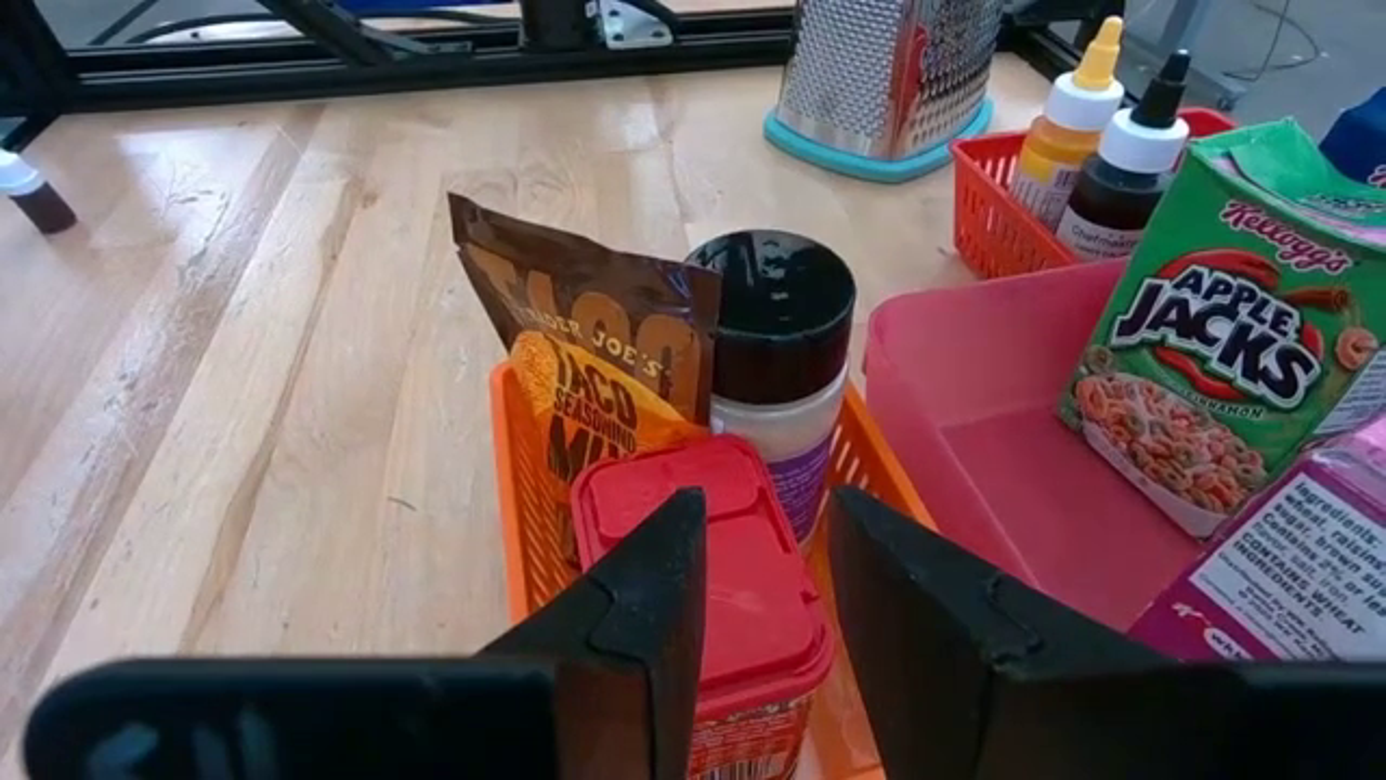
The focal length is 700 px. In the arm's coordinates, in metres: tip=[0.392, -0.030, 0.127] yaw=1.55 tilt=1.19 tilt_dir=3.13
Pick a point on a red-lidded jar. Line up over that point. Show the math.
Red-lidded jar: pixel (767, 642)
Spot straight below the gripper: (756, 649)
Error right in the picture: about 0.002 m
Error up in the picture: about 0.002 m
Picture right, in the arm's axes = (cos(yaw), sin(yaw)) = (cos(1.55), sin(1.55)) = (0.021, 1.000)
Picture up, in the arm's axes = (-sin(yaw), cos(yaw)) = (-1.000, 0.021)
Move = error right * picture right + error up * picture up = 0.002 * (0.021, 1.000) + 0.002 * (-1.000, 0.021) = (-0.002, 0.002) m
New position = tip + move = (0.392, -0.030) + (-0.002, 0.002) = (0.390, -0.028) m
Distance to move = sqrt((-0.002)^2 + 0.002^2) = 0.003 m
Lined up before moving (within 0.02 m)? 0.003 < 0.02, so yes
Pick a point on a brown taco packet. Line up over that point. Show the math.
Brown taco packet: pixel (603, 313)
Spot straight below the gripper: (756, 649)
Error right in the picture: about -0.034 m
Error up in the picture: about 0.070 m
Picture right, in the arm's axes = (cos(yaw), sin(yaw)) = (cos(1.55), sin(1.55)) = (0.021, 1.000)
Picture up, in the arm's axes = (-sin(yaw), cos(yaw)) = (-1.000, 0.021)
Move = error right * picture right + error up * picture up = -0.034 * (0.021, 1.000) + 0.070 * (-1.000, 0.021) = (-0.071, -0.033) m
New position = tip + move = (0.392, -0.030) + (-0.071, -0.033) = (0.321, -0.063) m
Distance to move = sqrt((-0.071)^2 + (-0.033)^2) = 0.078 m
Lined up before moving (within 0.02 m)? 0.078 >= 0.02, so no
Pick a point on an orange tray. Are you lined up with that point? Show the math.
Orange tray: pixel (863, 466)
Spot straight below the gripper: (756, 649)
Error right in the picture: about 0.038 m
Error up in the picture: about 0.079 m
Picture right, in the arm's axes = (cos(yaw), sin(yaw)) = (cos(1.55), sin(1.55)) = (0.021, 1.000)
Picture up, in the arm's axes = (-sin(yaw), cos(yaw)) = (-1.000, 0.021)
Move = error right * picture right + error up * picture up = 0.038 * (0.021, 1.000) + 0.079 * (-1.000, 0.021) = (-0.078, 0.040) m
New position = tip + move = (0.392, -0.030) + (-0.078, 0.040) = (0.314, 0.010) m
Distance to move = sqrt((-0.078)^2 + 0.040^2) = 0.088 m
Lined up (within 0.02 m)? 0.088 >= 0.02, so no
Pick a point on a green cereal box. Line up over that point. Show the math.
Green cereal box: pixel (1235, 365)
Spot straight below the gripper: (756, 649)
Error right in the picture: about 0.154 m
Error up in the picture: about 0.097 m
Picture right, in the arm's axes = (cos(yaw), sin(yaw)) = (cos(1.55), sin(1.55)) = (0.021, 1.000)
Picture up, in the arm's axes = (-sin(yaw), cos(yaw)) = (-1.000, 0.021)
Move = error right * picture right + error up * picture up = 0.154 * (0.021, 1.000) + 0.097 * (-1.000, 0.021) = (-0.094, 0.156) m
New position = tip + move = (0.392, -0.030) + (-0.094, 0.156) = (0.298, 0.126) m
Distance to move = sqrt((-0.094)^2 + 0.156^2) = 0.182 m
Lined up before moving (within 0.02 m)? 0.182 >= 0.02, so no
